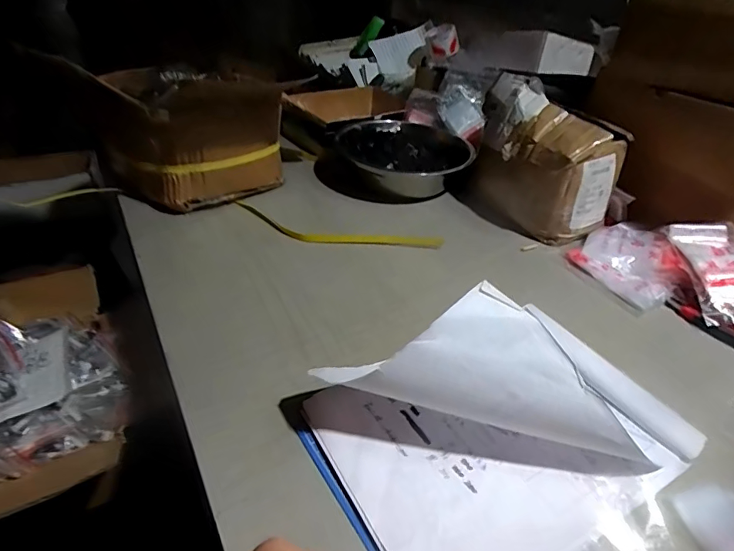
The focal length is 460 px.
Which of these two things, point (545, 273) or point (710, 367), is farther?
point (545, 273)

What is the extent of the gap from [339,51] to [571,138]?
40.42 inches

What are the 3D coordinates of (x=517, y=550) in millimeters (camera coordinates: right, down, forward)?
(110, 202, 337)

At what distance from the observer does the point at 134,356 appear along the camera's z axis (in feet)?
1.868

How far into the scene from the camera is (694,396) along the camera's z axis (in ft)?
1.550

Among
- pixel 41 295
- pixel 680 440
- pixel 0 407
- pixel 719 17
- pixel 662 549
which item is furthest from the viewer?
pixel 41 295

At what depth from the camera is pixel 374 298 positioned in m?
0.551

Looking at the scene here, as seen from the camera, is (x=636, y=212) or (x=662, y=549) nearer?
(x=662, y=549)

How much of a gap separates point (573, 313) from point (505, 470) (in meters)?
0.257

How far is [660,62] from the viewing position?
643 millimetres

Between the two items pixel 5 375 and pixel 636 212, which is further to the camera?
pixel 636 212

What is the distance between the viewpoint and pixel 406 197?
2.477 ft

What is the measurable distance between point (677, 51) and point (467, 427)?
0.588 m

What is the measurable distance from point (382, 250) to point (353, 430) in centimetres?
28.8

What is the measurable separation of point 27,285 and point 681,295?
953 millimetres

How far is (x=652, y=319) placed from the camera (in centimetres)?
57.2

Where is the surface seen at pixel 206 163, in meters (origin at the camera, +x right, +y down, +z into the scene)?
(-0.220, -0.154, 0.633)

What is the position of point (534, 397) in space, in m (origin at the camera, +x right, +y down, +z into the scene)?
(0.125, 0.092, 0.343)

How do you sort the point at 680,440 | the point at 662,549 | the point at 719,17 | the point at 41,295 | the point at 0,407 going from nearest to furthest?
1. the point at 662,549
2. the point at 680,440
3. the point at 0,407
4. the point at 719,17
5. the point at 41,295

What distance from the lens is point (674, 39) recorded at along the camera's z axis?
2.013 ft

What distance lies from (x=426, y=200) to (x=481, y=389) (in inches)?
18.92

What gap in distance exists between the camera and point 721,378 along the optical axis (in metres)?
0.496

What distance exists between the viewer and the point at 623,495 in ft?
1.234
